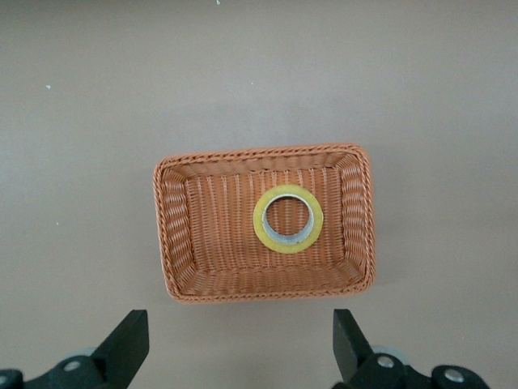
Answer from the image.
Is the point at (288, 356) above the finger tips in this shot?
No.

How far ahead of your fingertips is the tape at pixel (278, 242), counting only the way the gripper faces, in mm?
338 mm.

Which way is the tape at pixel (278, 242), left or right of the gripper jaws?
Right.

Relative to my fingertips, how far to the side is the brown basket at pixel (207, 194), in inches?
Left 3.3 in.

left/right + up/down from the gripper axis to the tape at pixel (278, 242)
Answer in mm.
Right 36 mm, down 39 mm.

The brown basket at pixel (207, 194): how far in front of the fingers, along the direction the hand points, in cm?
39.2 cm.

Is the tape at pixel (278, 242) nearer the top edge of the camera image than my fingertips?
Yes.

